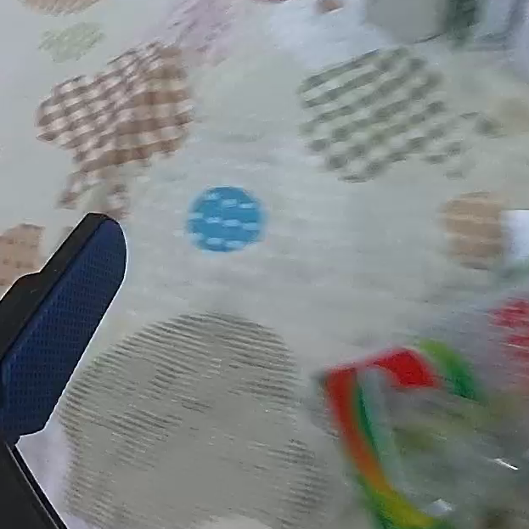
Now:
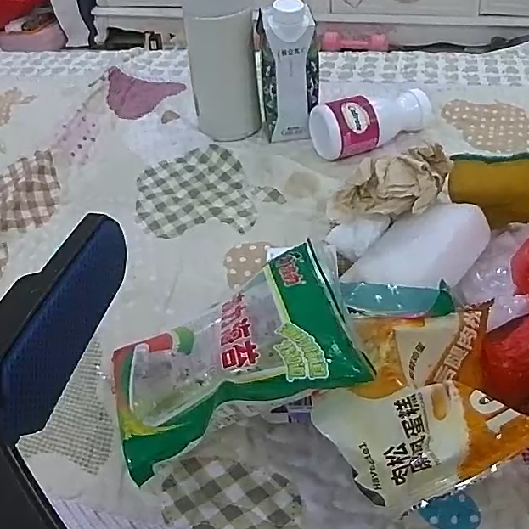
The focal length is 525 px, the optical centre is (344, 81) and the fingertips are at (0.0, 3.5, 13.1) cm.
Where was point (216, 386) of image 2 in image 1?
out of view
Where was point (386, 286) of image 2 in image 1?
out of view
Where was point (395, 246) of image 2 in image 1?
out of view
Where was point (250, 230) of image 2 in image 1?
[468, 175]
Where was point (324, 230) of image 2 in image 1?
out of view
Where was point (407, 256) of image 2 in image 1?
out of view
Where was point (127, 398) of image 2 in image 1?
[376, 458]
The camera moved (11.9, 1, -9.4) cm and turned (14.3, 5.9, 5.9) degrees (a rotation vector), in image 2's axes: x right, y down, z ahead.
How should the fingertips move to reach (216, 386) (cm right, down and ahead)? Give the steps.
Same point in image 1: out of view, so can't triangulate
Depth by eye: about 18.9 cm
Right of the camera: about -5.4 cm
Down from the camera: about 12.8 cm
Offset = (right, down, depth) - fingertips = (-5.4, 12.8, 18.9) - (0.0, 3.5, 13.1) = (-5.4, 9.3, 5.8) cm
If I closed now, would that point be between the fingertips? no
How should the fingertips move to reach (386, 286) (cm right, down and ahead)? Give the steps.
Same point in image 1: out of view, so can't triangulate
Depth by eye: about 26.3 cm
Right of the camera: about 2.2 cm
Down from the camera: about 10.9 cm
Offset = (right, down, depth) - fingertips = (2.2, 10.9, 26.3) - (0.0, 3.5, 13.1) = (2.2, 7.4, 13.2) cm
If I closed now, would that point be between the fingertips? no
